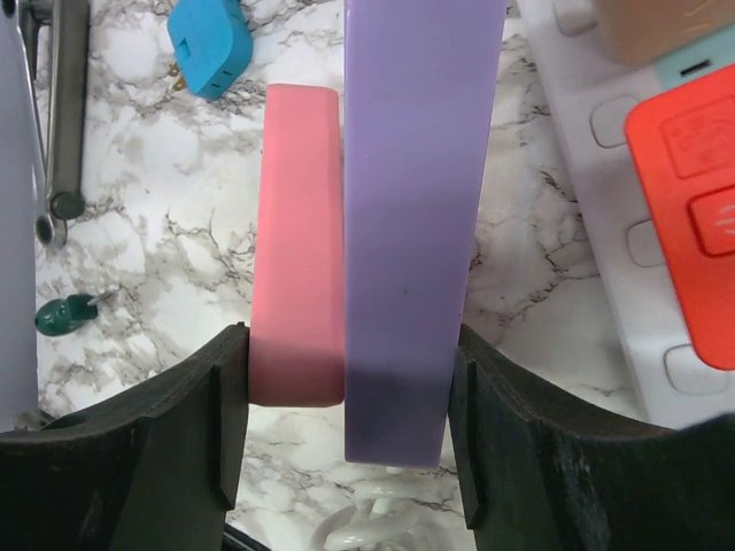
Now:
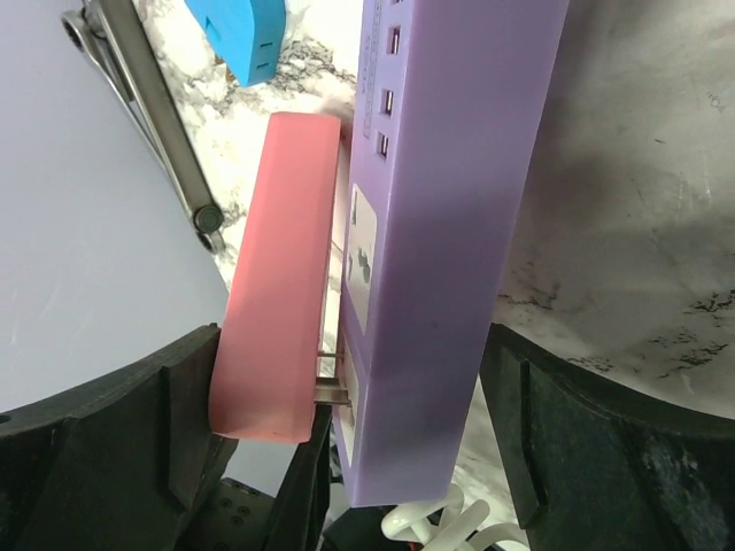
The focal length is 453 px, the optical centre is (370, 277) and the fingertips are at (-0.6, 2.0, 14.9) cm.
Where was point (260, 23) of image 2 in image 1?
[232, 57]
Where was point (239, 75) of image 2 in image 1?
[192, 85]
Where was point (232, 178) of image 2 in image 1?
[119, 174]
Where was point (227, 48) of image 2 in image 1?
[192, 64]
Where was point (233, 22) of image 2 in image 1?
[209, 47]
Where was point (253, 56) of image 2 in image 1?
[214, 75]
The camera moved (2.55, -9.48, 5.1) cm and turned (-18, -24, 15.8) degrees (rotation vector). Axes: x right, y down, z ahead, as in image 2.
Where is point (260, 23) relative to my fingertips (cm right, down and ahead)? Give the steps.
In image 1: (232, 57)
Lens distortion: small
Corrected for the turn = (232, 57) rotated by (18, 24, -15.8) degrees = (333, -101)
Parallax in y = -101 - 23 = -124 px
Pixels from centre = -101 - 277 = -378 px
Depth = (focal length · move down - pixels from centre · move ahead) / parallax = (453 · (-9.48) - (-378) · 5.1) / (-124) = (-4294.44 - (-1927.8)) / (-124) = -2366.64 / (-124) = 19.1 cm
Right of the camera ≈ -4.7 cm
Down from the camera ≈ -10.9 cm
From the fingertips = (right, down, depth) - fingertips = (-4.7, -10.9, 19.1) - (-0.6, 2.0, 14.9) = (-4.1, -12.9, 4.2) cm
Is that point where the fingertips would close? no
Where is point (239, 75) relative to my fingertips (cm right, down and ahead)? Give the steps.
In image 1: (192, 85)
Lens distortion: small
Corrected for the turn = (192, 85) rotated by (18, 24, -15.8) degrees = (307, -44)
Parallax in y = -44 - 75 = -119 px
Pixels from centre = -44 - 277 = -321 px
Depth = (focal length · move down - pixels from centre · move ahead) / parallax = (453 · (-9.48) - (-321) · 5.1) / (-119) = (-4294.44 - (-1637.1)) / (-119) = -2657.34 / (-119) = 22.3 cm
Right of the camera ≈ -6.5 cm
Down from the camera ≈ -10.1 cm
From the fingertips = (right, down, depth) - fingertips = (-6.5, -10.1, 22.3) - (-0.6, 2.0, 14.9) = (-5.9, -12.1, 7.4) cm
Is that point where the fingertips would close? no
